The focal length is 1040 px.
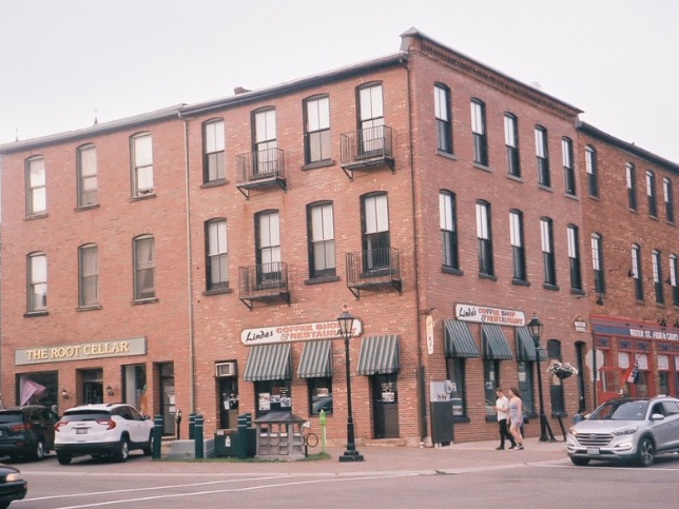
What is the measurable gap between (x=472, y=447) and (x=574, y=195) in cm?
1385

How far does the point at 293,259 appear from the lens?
33.2 m

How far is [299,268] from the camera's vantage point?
3294 centimetres

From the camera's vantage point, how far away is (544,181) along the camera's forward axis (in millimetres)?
38152

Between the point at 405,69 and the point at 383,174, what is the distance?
3.21 m

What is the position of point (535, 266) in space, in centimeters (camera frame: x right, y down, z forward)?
(690, 41, 3665)

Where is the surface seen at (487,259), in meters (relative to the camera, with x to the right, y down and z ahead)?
(4.86, 0.17, 34.10)

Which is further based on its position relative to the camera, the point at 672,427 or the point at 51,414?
the point at 51,414

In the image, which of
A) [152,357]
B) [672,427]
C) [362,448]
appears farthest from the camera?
[152,357]

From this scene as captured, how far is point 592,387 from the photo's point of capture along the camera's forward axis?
129 feet

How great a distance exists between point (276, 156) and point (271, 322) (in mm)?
5372

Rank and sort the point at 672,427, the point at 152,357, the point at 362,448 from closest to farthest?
1. the point at 672,427
2. the point at 362,448
3. the point at 152,357

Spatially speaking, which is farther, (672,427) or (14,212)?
(14,212)

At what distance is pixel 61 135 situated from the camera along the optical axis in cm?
3892

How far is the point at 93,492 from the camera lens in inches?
786

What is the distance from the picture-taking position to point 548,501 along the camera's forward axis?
51.2 feet

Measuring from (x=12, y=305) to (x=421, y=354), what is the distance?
18063 mm

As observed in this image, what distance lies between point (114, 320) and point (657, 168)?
1002 inches

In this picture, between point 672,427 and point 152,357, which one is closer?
point 672,427

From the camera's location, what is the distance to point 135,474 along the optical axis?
24.4 m

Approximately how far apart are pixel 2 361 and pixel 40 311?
2.70 m

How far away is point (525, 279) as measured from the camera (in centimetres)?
3605

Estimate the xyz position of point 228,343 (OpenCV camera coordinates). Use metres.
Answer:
(-3.68, 2.93, 34.36)
